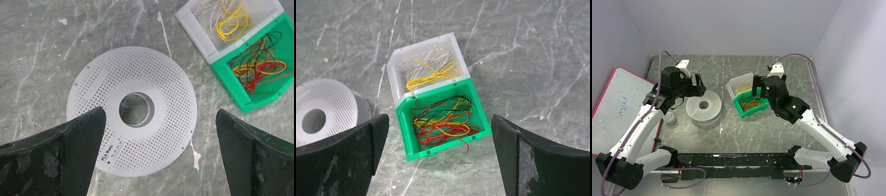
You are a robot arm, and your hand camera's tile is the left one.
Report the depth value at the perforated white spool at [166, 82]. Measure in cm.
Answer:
~32.2 centimetres
